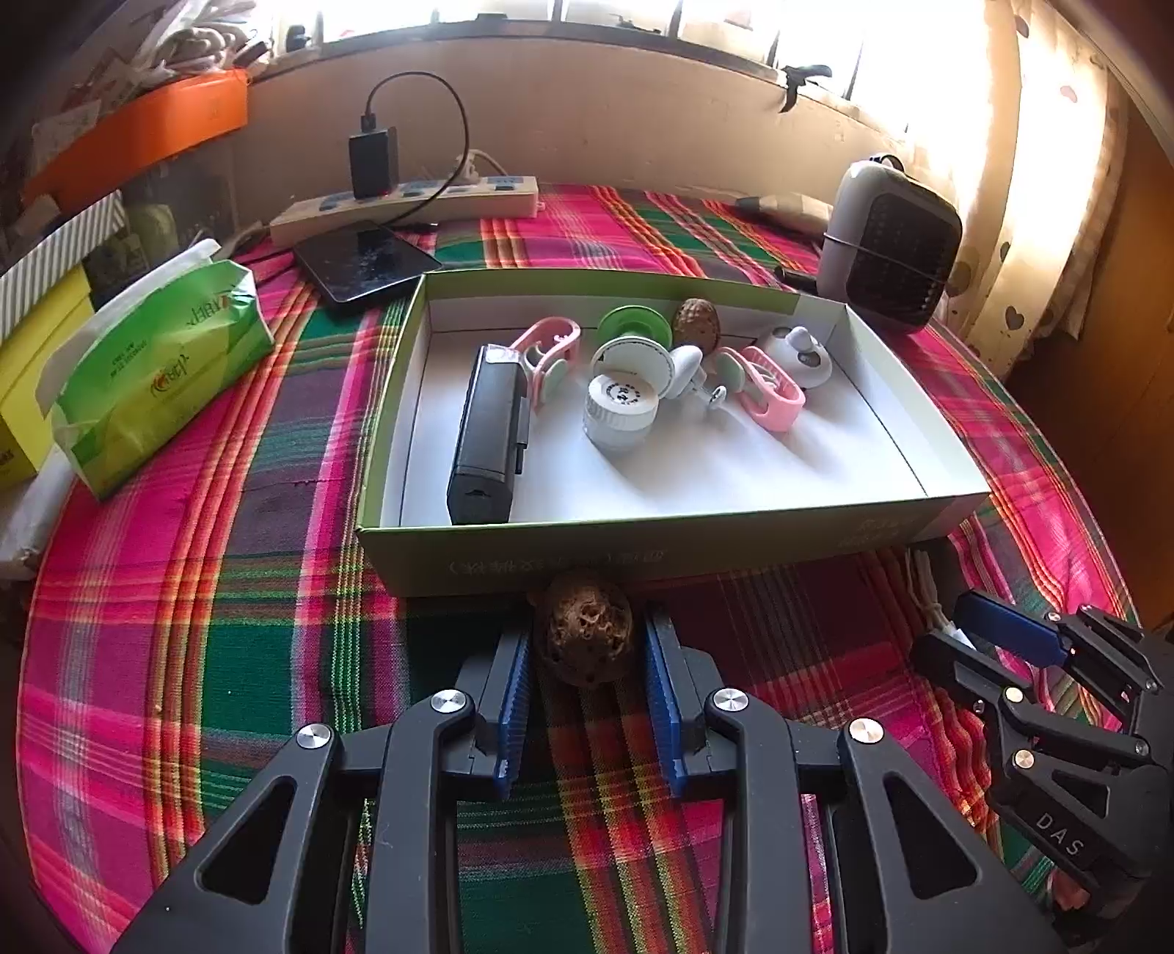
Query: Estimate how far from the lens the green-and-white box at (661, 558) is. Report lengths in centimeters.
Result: 12.5 centimeters.
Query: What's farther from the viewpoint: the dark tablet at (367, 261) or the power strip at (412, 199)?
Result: The power strip.
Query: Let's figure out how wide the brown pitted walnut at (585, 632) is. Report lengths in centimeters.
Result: 2.4 centimeters.
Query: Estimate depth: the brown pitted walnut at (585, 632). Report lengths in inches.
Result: 4.0 inches.
